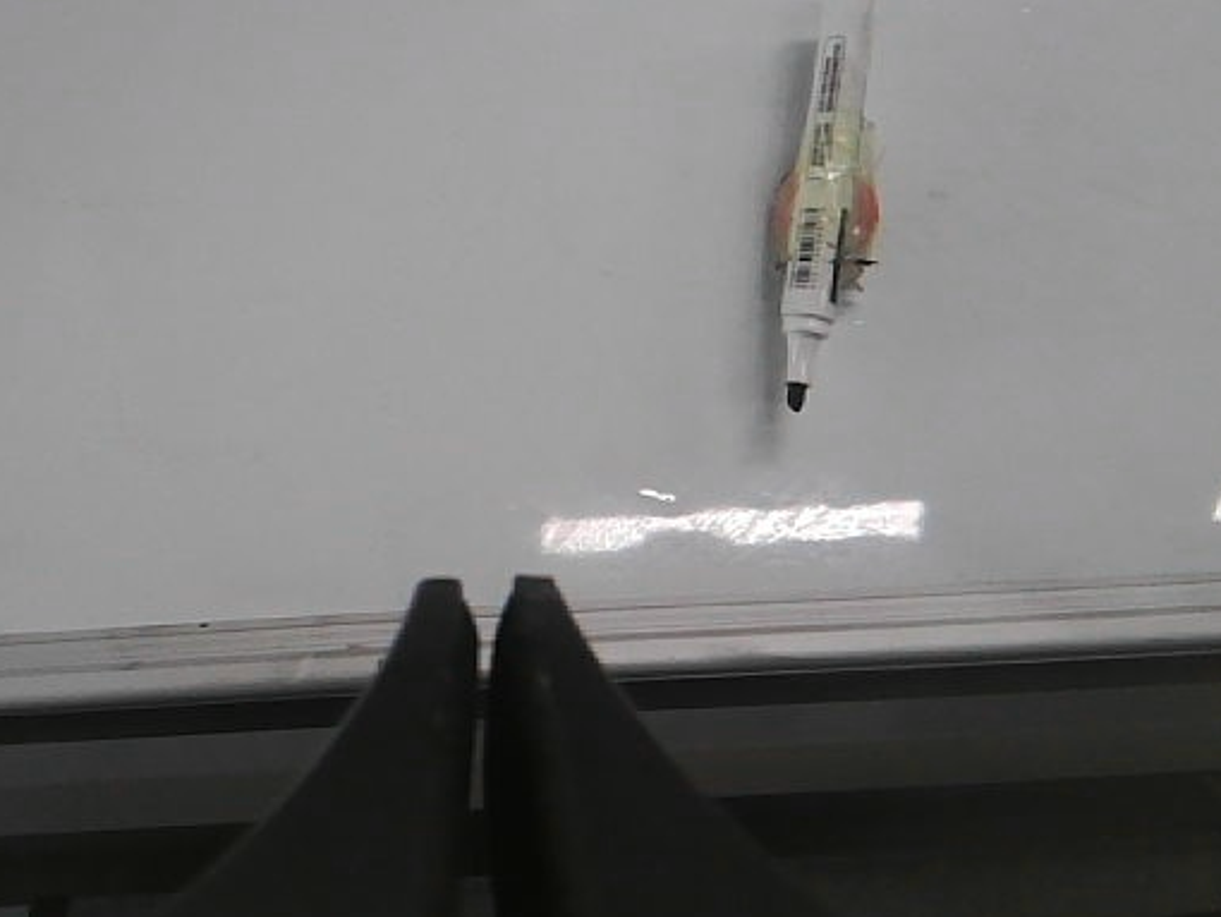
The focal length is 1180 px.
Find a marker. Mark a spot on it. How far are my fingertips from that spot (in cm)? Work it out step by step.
Where the fingertips would meet: at (480, 663), depth: about 11.6 cm
Marker: at (827, 202), depth: about 33.4 cm
Forward = object depth - fingertip depth = 33.4 - 11.6 = 21.8 cm
Right of the fingertips: about 9.7 cm
Down from the fingertips: about -6.9 cm
Total distance = sqrt(forward^2 + right^2 + down^2) = sqrt(21.8^2 + 9.7^2 + (-6.9)^2) = 24.8 cm
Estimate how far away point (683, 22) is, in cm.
37.3
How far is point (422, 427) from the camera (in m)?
0.338
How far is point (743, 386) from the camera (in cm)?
34.2
